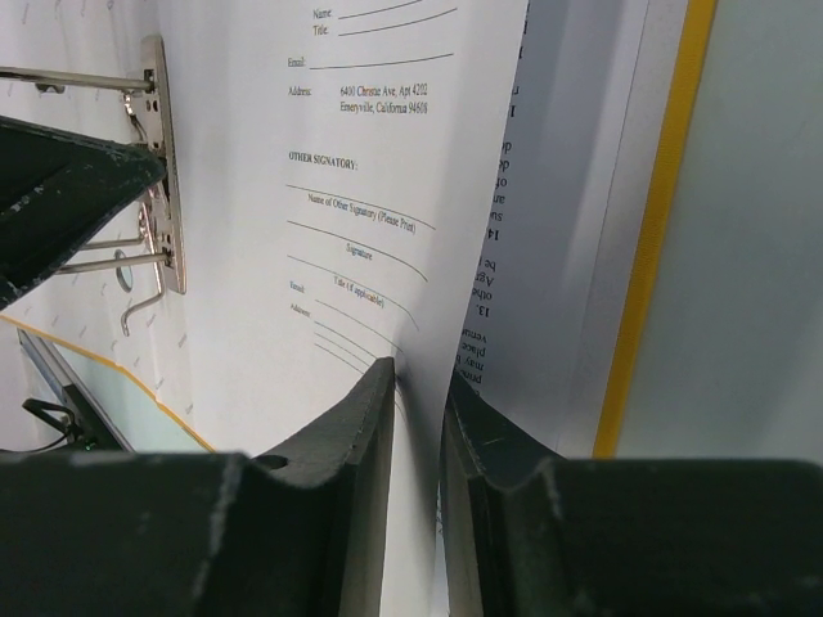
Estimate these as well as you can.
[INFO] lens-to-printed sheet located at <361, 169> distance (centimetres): 15.6
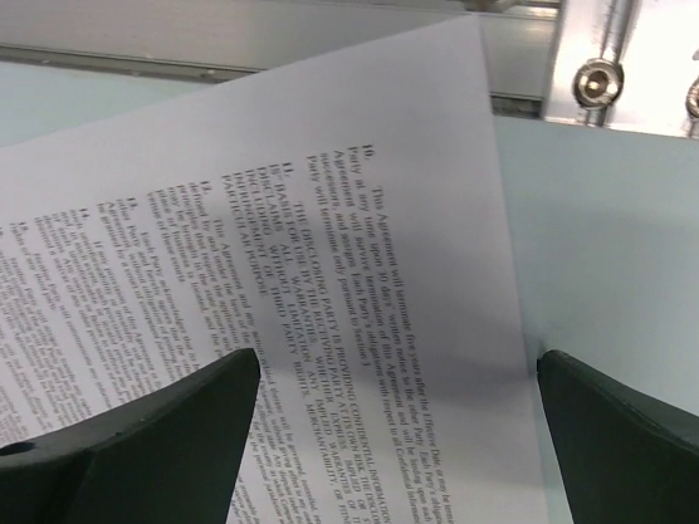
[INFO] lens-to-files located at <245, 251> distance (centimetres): 16.4
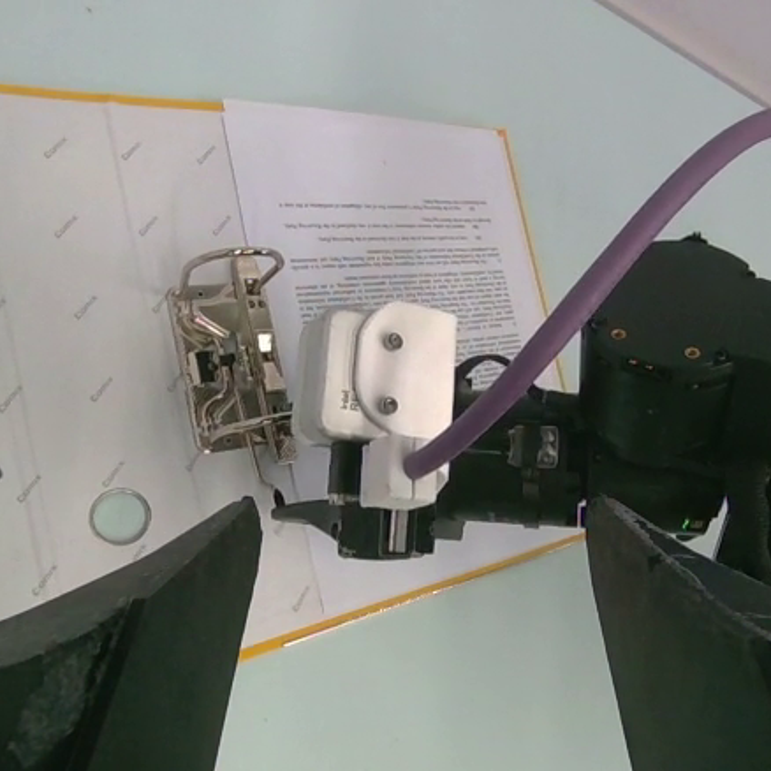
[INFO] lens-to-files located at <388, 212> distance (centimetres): 45.8
